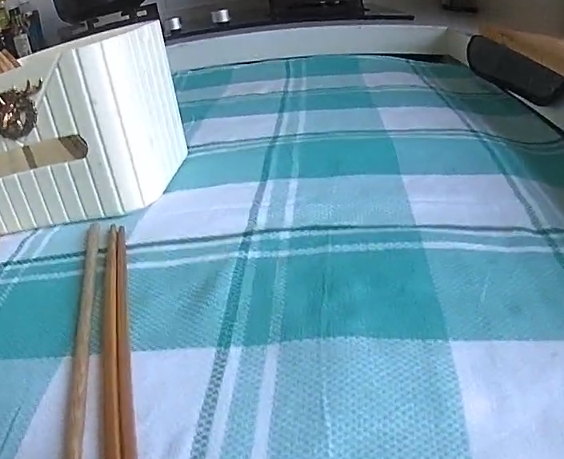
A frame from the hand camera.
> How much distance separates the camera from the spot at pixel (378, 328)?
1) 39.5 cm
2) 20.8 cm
2
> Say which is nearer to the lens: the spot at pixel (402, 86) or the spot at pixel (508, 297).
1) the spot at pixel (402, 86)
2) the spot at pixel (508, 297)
2
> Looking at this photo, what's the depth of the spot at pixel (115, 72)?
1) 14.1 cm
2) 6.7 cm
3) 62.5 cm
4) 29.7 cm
4
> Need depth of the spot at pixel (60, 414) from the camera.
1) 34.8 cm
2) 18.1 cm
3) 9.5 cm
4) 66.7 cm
2
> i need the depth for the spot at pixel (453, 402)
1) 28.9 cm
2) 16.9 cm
2
